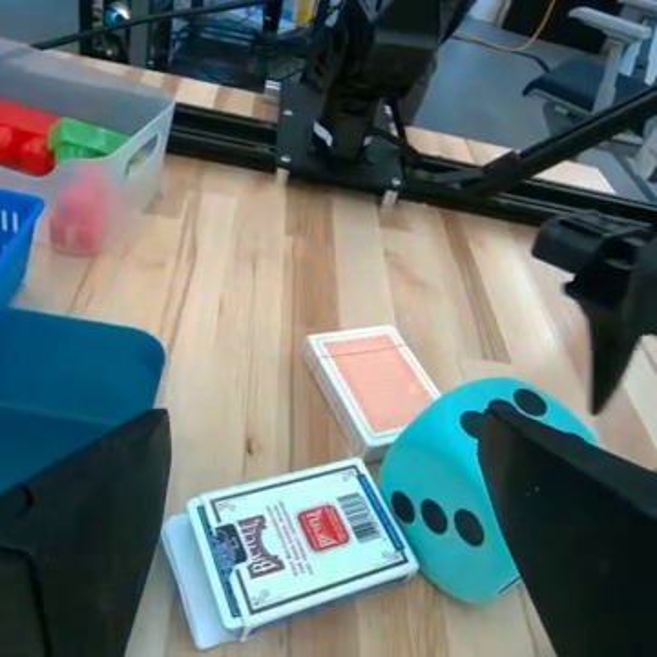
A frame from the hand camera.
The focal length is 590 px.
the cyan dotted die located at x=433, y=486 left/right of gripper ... right
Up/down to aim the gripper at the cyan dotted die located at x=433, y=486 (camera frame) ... down
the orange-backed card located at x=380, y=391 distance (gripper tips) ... 259 millimetres
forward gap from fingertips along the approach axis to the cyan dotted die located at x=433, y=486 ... 136 millimetres
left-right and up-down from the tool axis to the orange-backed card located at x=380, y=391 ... 50 millimetres right, 102 millimetres down
